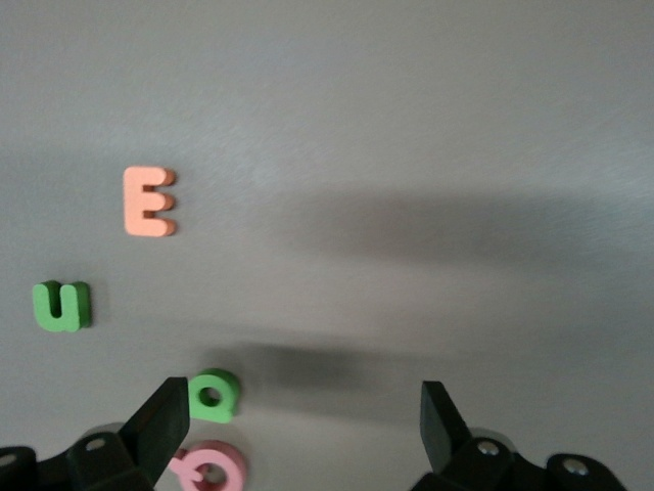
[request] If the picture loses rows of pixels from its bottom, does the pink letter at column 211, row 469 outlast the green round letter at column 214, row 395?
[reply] No.
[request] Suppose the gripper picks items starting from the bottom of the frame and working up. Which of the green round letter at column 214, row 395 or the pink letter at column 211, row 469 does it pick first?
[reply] The pink letter.
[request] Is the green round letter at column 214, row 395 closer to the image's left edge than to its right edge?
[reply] Yes.
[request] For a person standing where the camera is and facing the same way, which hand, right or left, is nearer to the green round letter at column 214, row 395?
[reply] Left.
